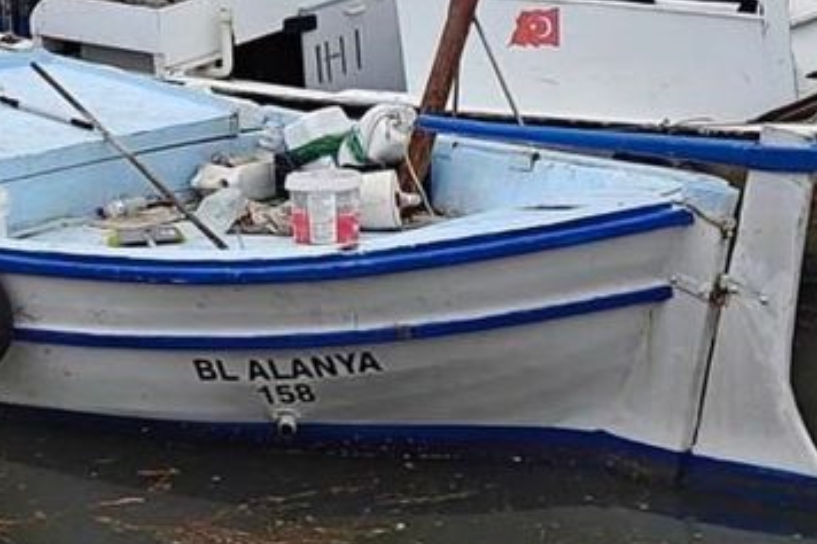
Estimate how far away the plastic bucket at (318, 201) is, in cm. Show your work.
Opposite edges: (323, 164), (323, 246)
Actual size ≈ 27.6 cm
Size in the image = 246 - 164 = 82 px
Focal length ≈ 3070 px
Distance from the camera = focal length * actual size / size in the image = 3070 * 27.6 / 82 = 1033.3 cm
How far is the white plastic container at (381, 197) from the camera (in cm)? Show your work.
Opposite edges: (381, 169), (381, 232)
Actual size ≈ 21.3 cm
Size in the image = 232 - 169 = 63 px
Distance from the camera = focal length * actual size / size in the image = 3070 * 21.3 / 63 = 1038.0 cm
